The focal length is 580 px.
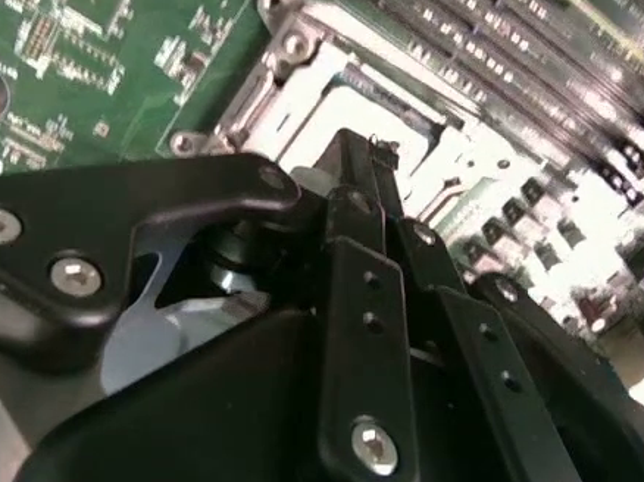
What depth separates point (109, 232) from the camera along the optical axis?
8.0 cm

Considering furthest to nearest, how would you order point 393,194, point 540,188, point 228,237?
point 540,188 > point 393,194 > point 228,237

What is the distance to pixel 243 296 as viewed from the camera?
0.363ft

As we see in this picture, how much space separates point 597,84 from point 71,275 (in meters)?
0.17

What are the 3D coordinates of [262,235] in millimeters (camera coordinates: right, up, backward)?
(-11, 1, -110)

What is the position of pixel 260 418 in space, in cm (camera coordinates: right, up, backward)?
(-0.7, -2.1, -7.1)

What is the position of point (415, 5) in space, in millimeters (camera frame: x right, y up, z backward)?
(28, 70, -168)

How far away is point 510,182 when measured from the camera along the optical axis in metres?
0.20

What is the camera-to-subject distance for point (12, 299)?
0.217 feet

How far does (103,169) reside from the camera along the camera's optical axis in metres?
0.09

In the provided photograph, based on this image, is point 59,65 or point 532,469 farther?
point 59,65

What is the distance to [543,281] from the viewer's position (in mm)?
227

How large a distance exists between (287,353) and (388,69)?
123 millimetres

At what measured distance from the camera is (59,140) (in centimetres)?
19.5

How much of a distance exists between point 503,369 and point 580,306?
167 millimetres

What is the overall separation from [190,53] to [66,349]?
13.1 centimetres

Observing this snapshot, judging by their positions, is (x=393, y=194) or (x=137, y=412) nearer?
(x=137, y=412)

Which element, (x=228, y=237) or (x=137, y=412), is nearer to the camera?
(x=137, y=412)

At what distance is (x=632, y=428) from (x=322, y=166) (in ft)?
0.31

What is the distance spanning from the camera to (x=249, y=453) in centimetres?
6.6

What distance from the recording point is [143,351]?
0.21 m

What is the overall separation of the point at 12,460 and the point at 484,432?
0.185 feet

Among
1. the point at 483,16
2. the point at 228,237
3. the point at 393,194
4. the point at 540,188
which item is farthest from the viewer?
the point at 540,188
